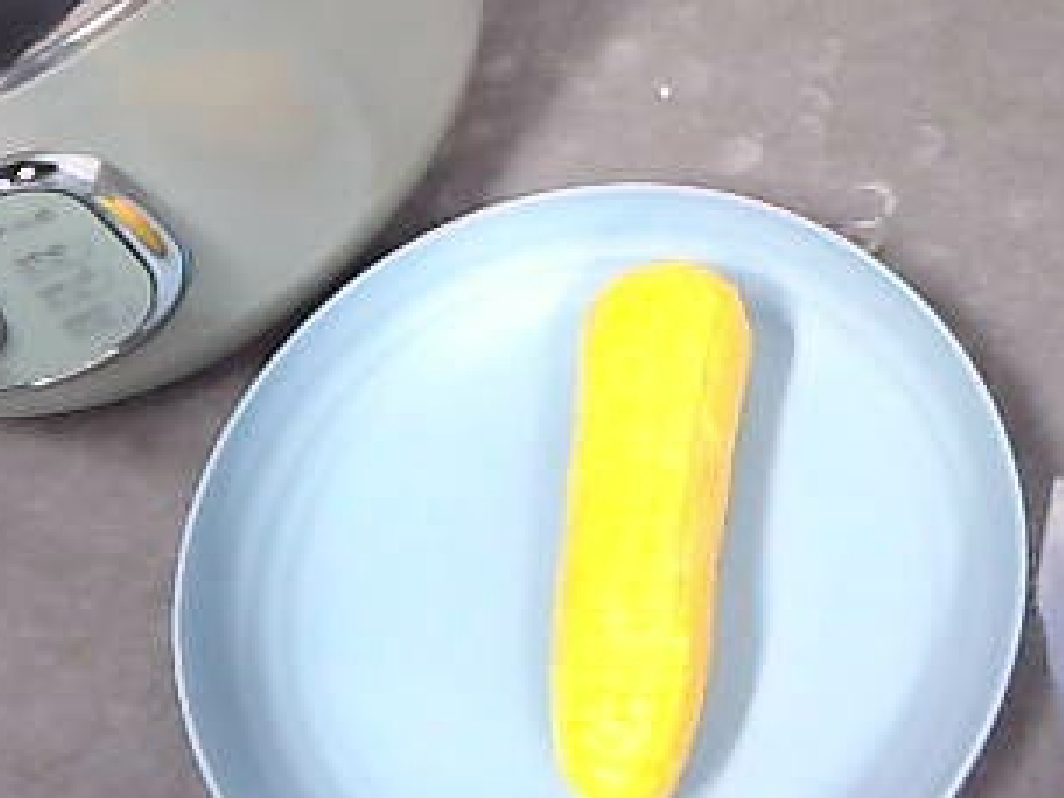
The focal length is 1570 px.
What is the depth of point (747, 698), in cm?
35.3
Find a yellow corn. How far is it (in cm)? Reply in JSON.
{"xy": [649, 530], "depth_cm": 35.1}
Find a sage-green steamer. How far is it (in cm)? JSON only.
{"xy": [313, 29], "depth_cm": 38.0}
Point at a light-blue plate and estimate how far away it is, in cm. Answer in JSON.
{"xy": [348, 628], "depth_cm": 38.8}
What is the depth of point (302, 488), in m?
0.408
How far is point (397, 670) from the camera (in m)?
0.379
